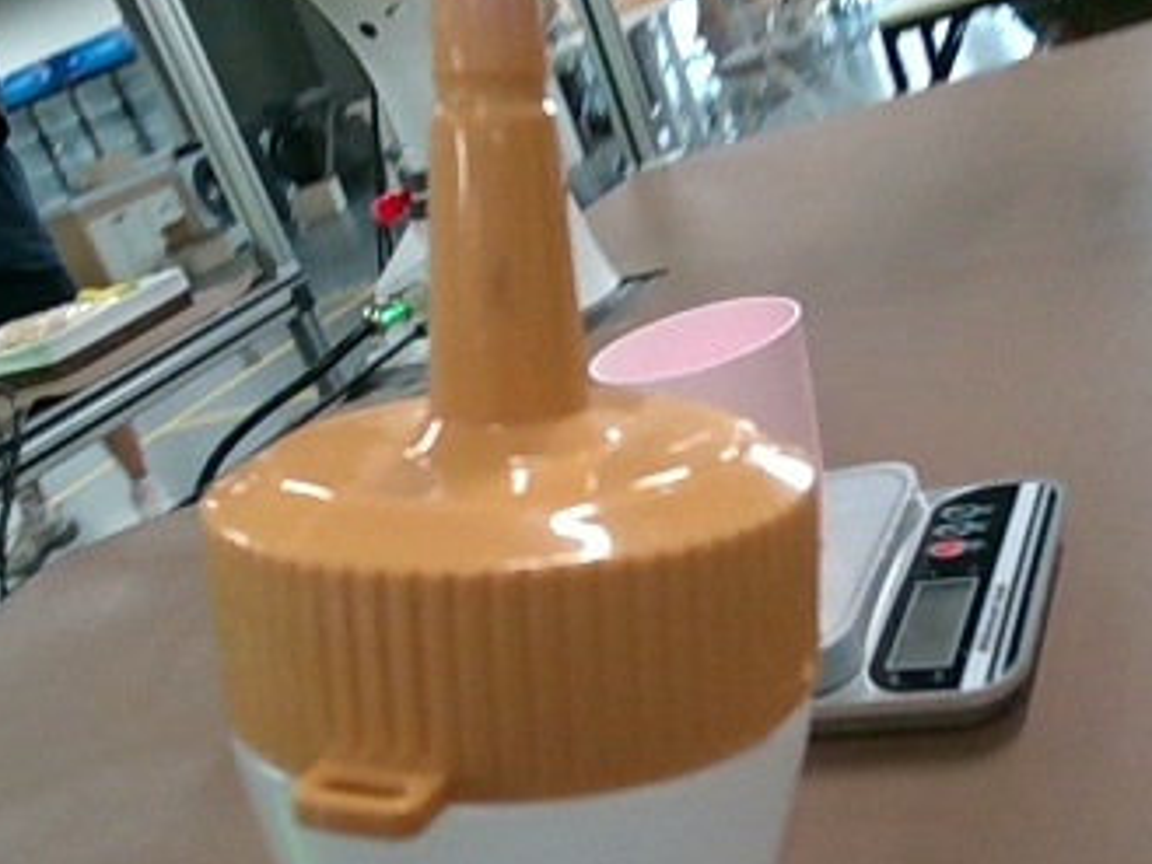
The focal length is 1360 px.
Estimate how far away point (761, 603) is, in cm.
9.5
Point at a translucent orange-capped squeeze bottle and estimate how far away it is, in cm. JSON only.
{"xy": [519, 596], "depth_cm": 8.7}
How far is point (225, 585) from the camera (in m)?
0.10
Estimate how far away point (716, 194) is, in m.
1.39
